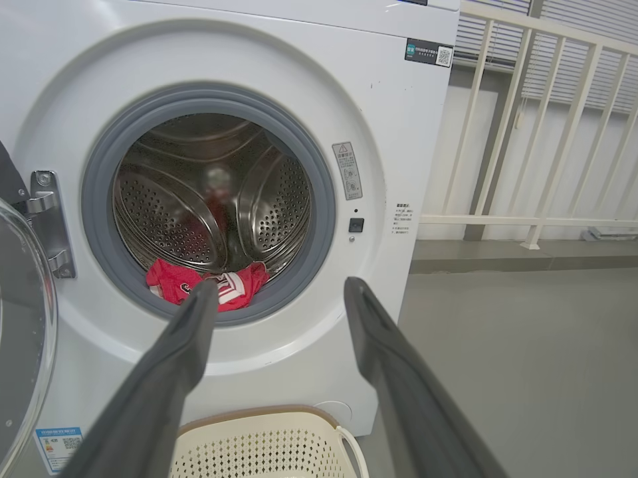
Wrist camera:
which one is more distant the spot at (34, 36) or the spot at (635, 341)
the spot at (635, 341)

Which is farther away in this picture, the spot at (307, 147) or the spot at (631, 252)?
the spot at (631, 252)

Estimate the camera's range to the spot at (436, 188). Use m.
1.62 m

